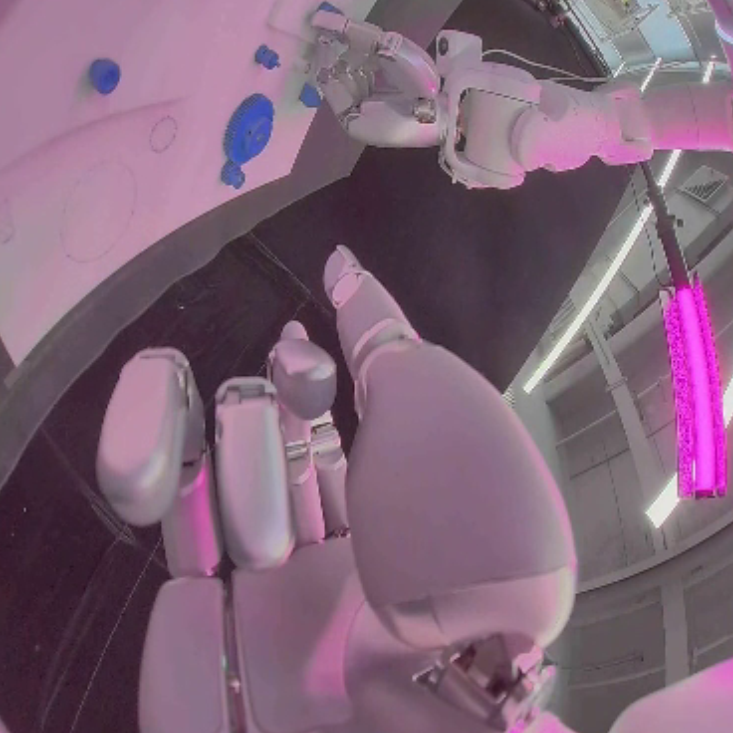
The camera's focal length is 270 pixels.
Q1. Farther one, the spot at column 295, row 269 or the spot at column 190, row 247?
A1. the spot at column 295, row 269

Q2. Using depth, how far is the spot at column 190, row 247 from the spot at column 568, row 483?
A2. 123.0 in

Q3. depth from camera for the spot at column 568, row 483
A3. 85.0 in

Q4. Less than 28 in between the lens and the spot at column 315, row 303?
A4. no

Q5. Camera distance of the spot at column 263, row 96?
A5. 7.9 in

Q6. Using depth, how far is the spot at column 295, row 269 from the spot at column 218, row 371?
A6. 15.0 in

